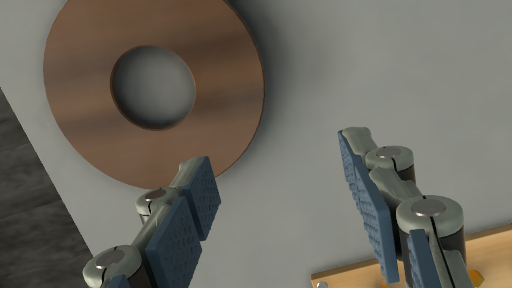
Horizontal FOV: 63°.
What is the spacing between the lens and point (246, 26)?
0.250 metres

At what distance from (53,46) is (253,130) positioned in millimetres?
136

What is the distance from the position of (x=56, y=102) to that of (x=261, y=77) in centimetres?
13.6

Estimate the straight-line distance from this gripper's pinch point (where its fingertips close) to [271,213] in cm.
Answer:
14.0

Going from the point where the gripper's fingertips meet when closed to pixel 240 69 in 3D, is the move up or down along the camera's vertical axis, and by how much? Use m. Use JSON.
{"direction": "up", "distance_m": 0.064}

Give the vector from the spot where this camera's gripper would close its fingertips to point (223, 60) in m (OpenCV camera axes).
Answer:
(-0.028, -0.069, 0.087)

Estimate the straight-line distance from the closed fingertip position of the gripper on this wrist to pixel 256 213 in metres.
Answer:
0.141

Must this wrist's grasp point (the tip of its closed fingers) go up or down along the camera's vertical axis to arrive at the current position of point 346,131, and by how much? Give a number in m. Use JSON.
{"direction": "up", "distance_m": 0.023}

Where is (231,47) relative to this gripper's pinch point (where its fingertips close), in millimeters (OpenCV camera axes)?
(-23, -77, 84)

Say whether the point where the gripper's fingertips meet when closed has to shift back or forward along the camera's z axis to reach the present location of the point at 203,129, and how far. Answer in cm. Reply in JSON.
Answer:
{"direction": "forward", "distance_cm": 10.3}

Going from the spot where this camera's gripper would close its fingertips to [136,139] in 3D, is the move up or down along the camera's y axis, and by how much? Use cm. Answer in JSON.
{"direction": "up", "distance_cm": 2.1}

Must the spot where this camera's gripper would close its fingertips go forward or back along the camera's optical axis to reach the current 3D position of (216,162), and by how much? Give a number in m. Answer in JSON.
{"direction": "forward", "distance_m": 0.110}

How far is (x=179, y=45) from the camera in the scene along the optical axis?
0.255 m

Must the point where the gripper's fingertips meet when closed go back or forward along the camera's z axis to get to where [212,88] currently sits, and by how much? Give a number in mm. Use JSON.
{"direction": "forward", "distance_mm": 93}

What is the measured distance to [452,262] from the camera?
0.314ft

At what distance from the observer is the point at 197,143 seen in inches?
10.84

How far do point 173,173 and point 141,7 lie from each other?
4.27 inches

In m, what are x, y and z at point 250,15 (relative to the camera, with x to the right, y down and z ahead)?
(-0.003, -0.081, 0.260)

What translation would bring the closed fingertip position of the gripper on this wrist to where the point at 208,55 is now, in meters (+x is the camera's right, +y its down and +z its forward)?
(-0.037, -0.072, 0.087)

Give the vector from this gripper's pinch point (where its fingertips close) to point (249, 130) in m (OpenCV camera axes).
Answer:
(-0.012, -0.026, 0.101)
